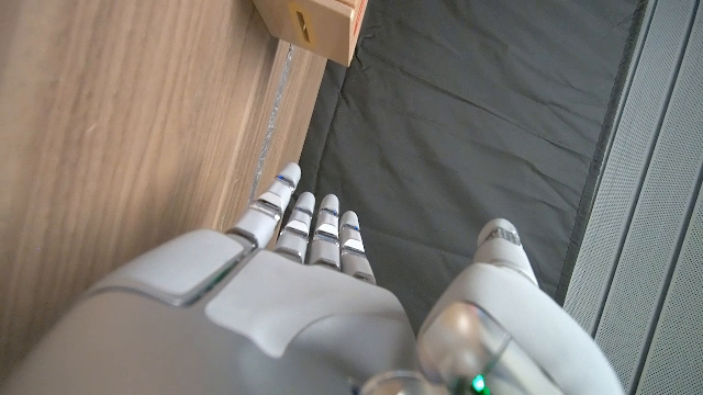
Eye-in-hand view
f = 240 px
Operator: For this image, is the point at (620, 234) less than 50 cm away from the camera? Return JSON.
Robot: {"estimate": false}
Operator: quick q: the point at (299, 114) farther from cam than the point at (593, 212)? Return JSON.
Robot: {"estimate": false}
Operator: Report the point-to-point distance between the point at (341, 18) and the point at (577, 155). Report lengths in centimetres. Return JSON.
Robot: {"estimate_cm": 84.0}
